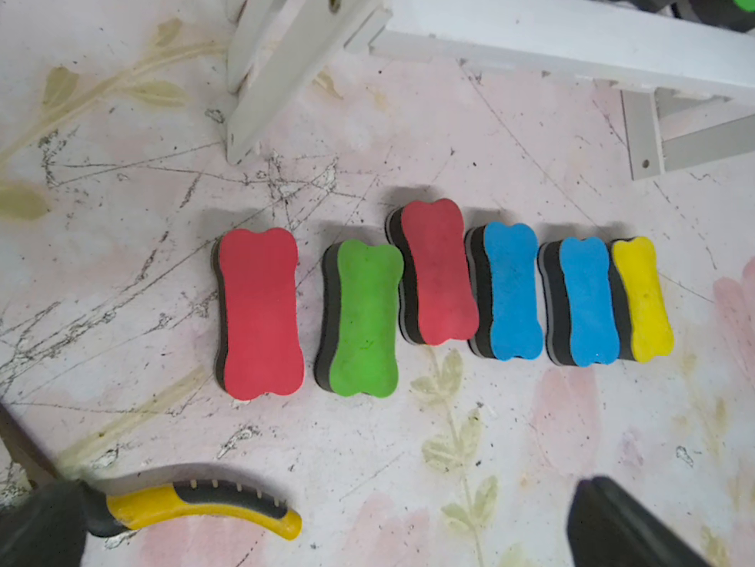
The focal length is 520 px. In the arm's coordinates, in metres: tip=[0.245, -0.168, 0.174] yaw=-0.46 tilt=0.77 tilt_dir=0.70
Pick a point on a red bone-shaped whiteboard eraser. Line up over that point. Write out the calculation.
Red bone-shaped whiteboard eraser: at (262, 364)
Going straight down, the gripper lands at: (202, 409)
Offset right in the image ≈ 0.022 m
Offset up in the image ≈ 0.019 m
Image right, in the arm's axes = (cos(yaw), sin(yaw)) = (cos(-0.46), sin(-0.46)) = (0.896, -0.444)
Image up, in the arm's axes = (-sin(yaw), cos(yaw)) = (0.444, 0.896)
Move = offset right * image right + offset up * image up = 0.022 * (0.896, -0.444) + 0.019 * (0.444, 0.896) = (0.028, 0.007) m
Goal = tip + move = (0.245, -0.168) + (0.028, 0.007) = (0.273, -0.161) m
Distance to move = sqrt(0.028^2 + 0.007^2) = 0.029 m
Lined up before the move (within 0.02 m)? 0.029 >= 0.02, so no
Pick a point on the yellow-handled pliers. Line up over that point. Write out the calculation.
Yellow-handled pliers: at (201, 495)
Going straight down, the gripper lands at: (202, 409)
Offset right in the image ≈ -0.001 m
Offset up in the image ≈ -0.031 m
Image right, in the arm's axes = (cos(yaw), sin(yaw)) = (cos(-0.46), sin(-0.46)) = (0.896, -0.444)
Image up, in the arm's axes = (-sin(yaw), cos(yaw)) = (0.444, 0.896)
Move = offset right * image right + offset up * image up = -0.001 * (0.896, -0.444) + (-0.031) * (0.444, 0.896) = (-0.015, -0.027) m
Goal = tip + move = (0.245, -0.168) + (-0.015, -0.027) = (0.230, -0.195) m
Distance to move = sqrt((-0.015)^2 + (-0.027)^2) = 0.031 m
Lined up before the move (within 0.02 m)? 0.031 >= 0.02, so no
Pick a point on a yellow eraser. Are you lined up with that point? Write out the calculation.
Yellow eraser: at (653, 338)
Going straight down, the gripper lands at: (202, 409)
Offset right in the image ≈ 0.270 m
Offset up in the image ≈ 0.029 m
Image right, in the arm's axes = (cos(yaw), sin(yaw)) = (cos(-0.46), sin(-0.46)) = (0.896, -0.444)
Image up, in the arm's axes = (-sin(yaw), cos(yaw)) = (0.444, 0.896)
Move = offset right * image right + offset up * image up = 0.270 * (0.896, -0.444) + 0.029 * (0.444, 0.896) = (0.255, -0.094) m
Goal = tip + move = (0.245, -0.168) + (0.255, -0.094) = (0.500, -0.262) m
Distance to move = sqrt(0.255^2 + (-0.094)^2) = 0.272 m
Lined up (within 0.02 m)? 0.272 >= 0.02, so no
